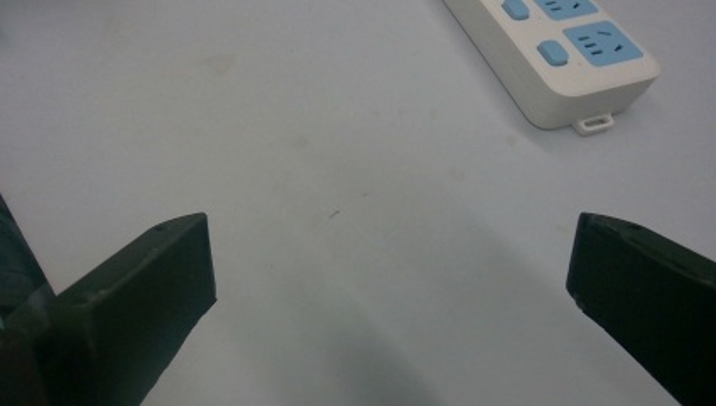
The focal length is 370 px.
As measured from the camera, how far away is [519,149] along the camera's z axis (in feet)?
0.688

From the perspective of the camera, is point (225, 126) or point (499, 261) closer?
point (499, 261)

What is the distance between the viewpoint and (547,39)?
0.213m

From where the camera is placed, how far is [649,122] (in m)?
0.221

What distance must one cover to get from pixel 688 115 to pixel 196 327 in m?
0.300

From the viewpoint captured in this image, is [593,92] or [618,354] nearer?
[618,354]

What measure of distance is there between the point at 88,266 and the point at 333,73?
17.3 cm

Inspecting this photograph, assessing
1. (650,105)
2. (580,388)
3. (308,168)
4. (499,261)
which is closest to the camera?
(580,388)

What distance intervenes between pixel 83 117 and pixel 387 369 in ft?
0.734

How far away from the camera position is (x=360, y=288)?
16.9 cm

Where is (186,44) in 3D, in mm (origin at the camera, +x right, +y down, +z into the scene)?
(-118, -109, 252)

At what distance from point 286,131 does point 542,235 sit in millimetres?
150

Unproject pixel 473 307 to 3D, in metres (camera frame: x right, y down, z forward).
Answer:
(0.052, 0.047, 0.165)

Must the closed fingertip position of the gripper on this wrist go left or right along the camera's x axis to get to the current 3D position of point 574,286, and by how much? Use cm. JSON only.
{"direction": "right", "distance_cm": 4.5}

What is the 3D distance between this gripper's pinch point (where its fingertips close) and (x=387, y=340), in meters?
0.070

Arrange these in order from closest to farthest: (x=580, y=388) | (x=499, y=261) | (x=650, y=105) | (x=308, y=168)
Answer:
(x=580, y=388), (x=499, y=261), (x=308, y=168), (x=650, y=105)

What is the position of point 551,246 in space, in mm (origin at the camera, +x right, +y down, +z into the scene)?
(96, 21, 180)

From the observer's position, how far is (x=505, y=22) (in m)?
0.221

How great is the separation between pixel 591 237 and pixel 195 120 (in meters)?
0.209

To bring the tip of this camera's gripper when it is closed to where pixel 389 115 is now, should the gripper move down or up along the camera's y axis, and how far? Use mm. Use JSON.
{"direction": "up", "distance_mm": 59}

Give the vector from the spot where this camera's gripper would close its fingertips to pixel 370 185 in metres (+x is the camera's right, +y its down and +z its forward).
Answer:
(-0.002, -0.016, 0.084)

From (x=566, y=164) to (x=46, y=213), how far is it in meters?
0.278

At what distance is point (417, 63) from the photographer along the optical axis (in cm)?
24.5

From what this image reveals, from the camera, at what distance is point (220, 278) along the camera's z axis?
17.0cm

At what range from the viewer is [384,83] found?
9.25 inches

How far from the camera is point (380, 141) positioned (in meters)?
0.212
